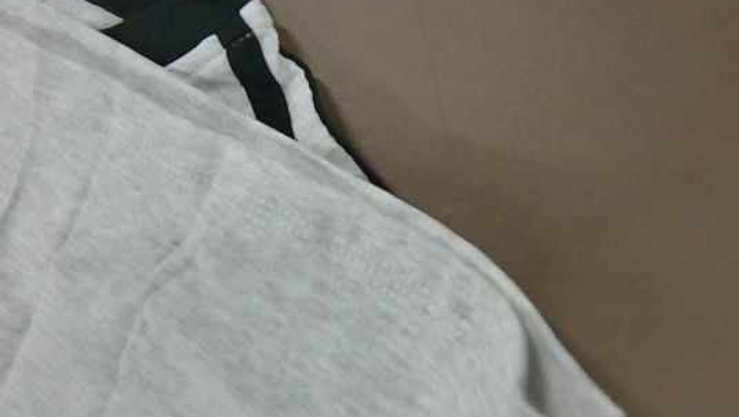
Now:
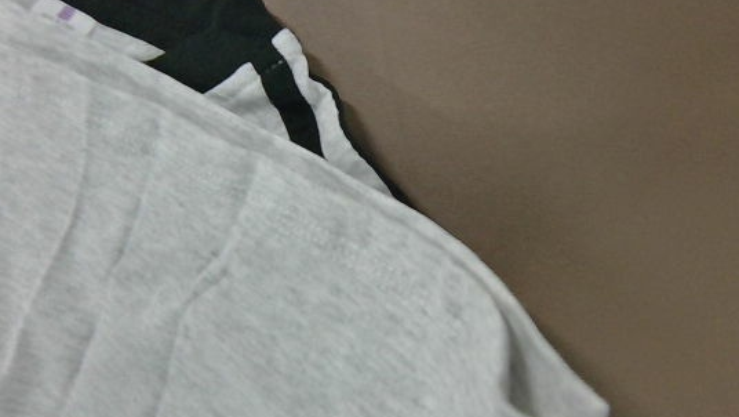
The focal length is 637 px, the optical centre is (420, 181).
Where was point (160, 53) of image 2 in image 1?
[118, 21]
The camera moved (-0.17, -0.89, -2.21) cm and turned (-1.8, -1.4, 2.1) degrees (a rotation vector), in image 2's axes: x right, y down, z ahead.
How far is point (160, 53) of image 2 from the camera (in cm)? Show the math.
Match in image 1: (118, 21)
Lens distortion: small
Without the rotation = (118, 21) rotated by (1.8, 1.4, -2.1) degrees = (129, 12)
Disparity in y = 12 − 53 = -41 px
Pixels from centre = 12 − 181 = -169 px
Depth = (focal length × move down − pixels from centre × move ahead) ÷ disparity = (637 × (-0.89) − (-169) × (-2.21)) ÷ (-41) = (-566.93 − 373.49) ÷ (-41) = -940.42 ÷ (-41) = 22.9 cm
